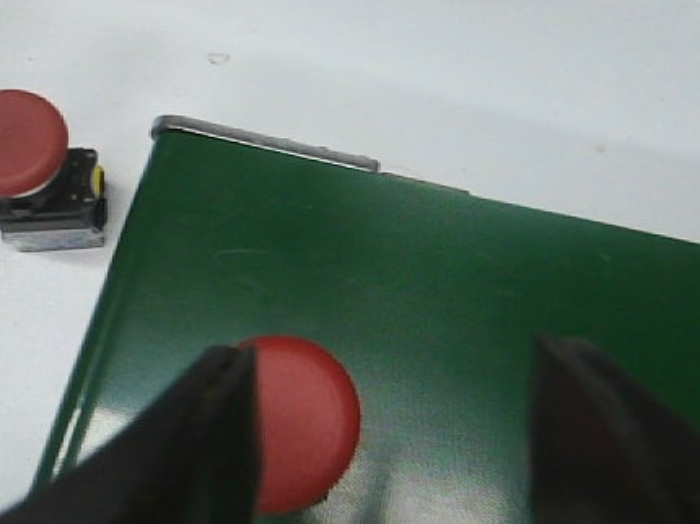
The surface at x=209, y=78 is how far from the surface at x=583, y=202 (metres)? 0.173 metres.
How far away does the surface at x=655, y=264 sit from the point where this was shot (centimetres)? 26.7 centimetres.
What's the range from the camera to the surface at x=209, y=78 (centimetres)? 35.2 centimetres.
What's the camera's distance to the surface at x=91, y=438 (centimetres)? 24.2 centimetres.
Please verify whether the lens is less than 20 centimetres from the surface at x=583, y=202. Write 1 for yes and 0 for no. 0
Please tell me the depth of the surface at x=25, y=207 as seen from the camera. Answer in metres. 0.281 metres.
